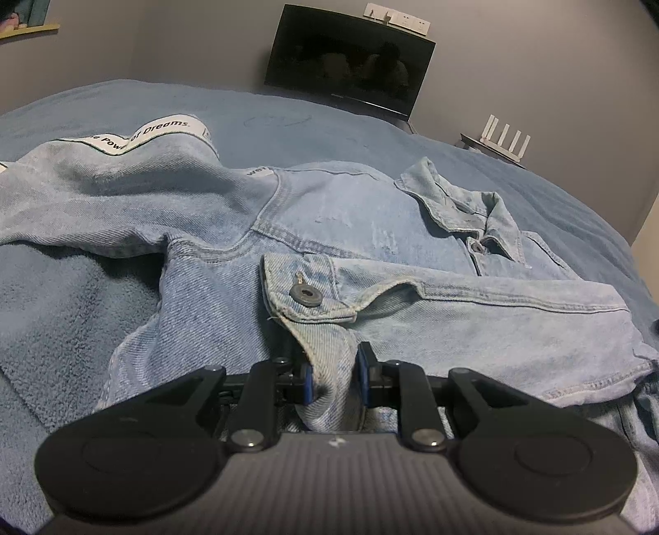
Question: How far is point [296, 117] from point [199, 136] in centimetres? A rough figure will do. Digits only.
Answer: 38

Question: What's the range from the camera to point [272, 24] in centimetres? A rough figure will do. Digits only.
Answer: 123

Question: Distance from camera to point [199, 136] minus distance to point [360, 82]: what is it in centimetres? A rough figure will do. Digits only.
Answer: -111

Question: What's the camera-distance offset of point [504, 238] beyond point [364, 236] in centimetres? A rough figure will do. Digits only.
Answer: 10

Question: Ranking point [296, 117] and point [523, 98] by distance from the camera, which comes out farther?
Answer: point [523, 98]

